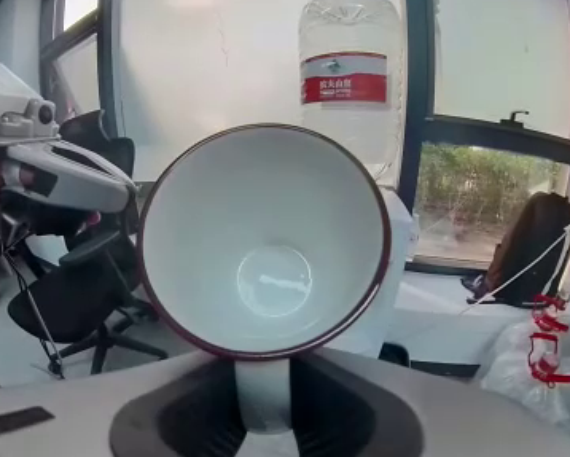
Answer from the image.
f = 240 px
Operator: Let me check the distance from point [432, 281] to the cup at pixel [266, 242]. Roughly is fine.
Robot: about 46 in
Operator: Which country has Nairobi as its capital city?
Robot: Kenya
Operator: From the camera's point of view, which is nearer: point [456, 363] or point [387, 27]?
Robot: point [387, 27]
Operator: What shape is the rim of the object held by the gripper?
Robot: The rim is round, like a circle.
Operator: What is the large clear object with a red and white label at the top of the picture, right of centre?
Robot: It is a large plastic water bottle.
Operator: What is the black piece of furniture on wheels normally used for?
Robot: Sitting on
Operator: Depth-wise, which is further back, point [411, 31] or point [432, 281]?
Robot: point [432, 281]
Operator: How far is the cup at pixel [266, 242] from me, looking through this camera? Roughly is fine.
Robot: about 4 in
